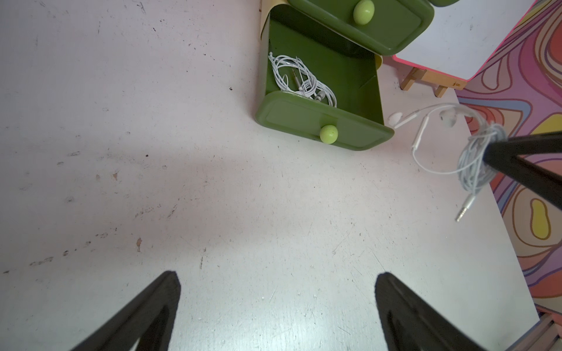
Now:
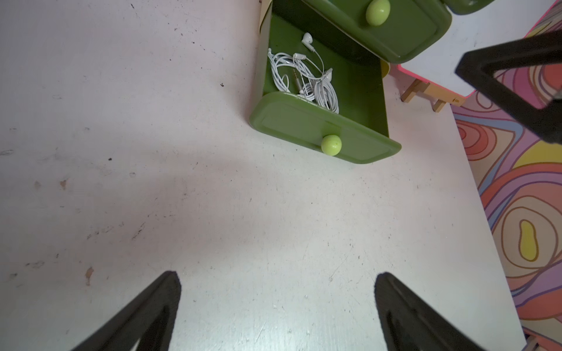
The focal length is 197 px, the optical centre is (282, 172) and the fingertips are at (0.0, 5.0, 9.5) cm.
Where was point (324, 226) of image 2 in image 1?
[326, 207]
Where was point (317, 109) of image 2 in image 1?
[313, 103]
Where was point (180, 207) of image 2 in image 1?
[202, 192]
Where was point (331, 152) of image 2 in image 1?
[328, 141]
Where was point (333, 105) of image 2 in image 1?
[330, 98]
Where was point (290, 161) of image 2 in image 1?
[294, 151]
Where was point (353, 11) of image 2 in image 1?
[341, 13]
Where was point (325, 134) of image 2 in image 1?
[323, 125]
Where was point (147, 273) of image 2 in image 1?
[181, 244]
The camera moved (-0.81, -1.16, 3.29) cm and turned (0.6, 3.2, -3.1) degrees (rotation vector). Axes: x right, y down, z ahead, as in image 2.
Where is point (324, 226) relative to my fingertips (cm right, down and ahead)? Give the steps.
Match in image 1: (326, 207)
Lens distortion: small
Without the rotation = (326, 207) rotated by (-0.6, -3.2, 3.1) degrees = (313, 211)
Parallax in y = 211 - 226 = -15 px
Pixels from centre = 211 - 172 = 39 px
Depth = (focal length · move down - pixels from centre · move ahead) / parallax = (197 · (-1.16) - 39 · 3.29) / (-15) = (-228.52 - 128.31) / (-15) = -356.83 / (-15) = 23.8 cm
Right of the camera ≈ 5.1 cm
Down from the camera ≈ 6.2 cm
From the fingertips = (right, down, depth) - fingertips = (5.1, 6.2, 23.8) - (0.0, 5.0, 9.5) = (5.1, 1.2, 14.3) cm
Is that point where the fingertips would close? no
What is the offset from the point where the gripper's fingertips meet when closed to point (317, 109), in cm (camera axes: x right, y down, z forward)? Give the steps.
Match in image 1: (313, 103)
Lens distortion: small
Without the rotation = (313, 103) rotated by (-0.6, -3.2, 3.1) degrees = (305, 107)
Parallax in x = 305 - 317 = -12 px
Pixels from centre = 305 - 282 = 23 px
Depth = (focal length · move right - pixels from centre · move ahead) / parallax = (197 · (-0.81) - 23 · 3.29) / (-12) = (-159.57 - 75.67) / (-12) = -235.24 / (-12) = 19.6 cm
Right of the camera ≈ 3.5 cm
Down from the camera ≈ -5.9 cm
From the fingertips = (right, down, depth) - fingertips = (3.5, -5.9, 19.6) - (0.0, 5.0, 9.5) = (3.5, -10.9, 10.1) cm
Is that point where the fingertips would close? no
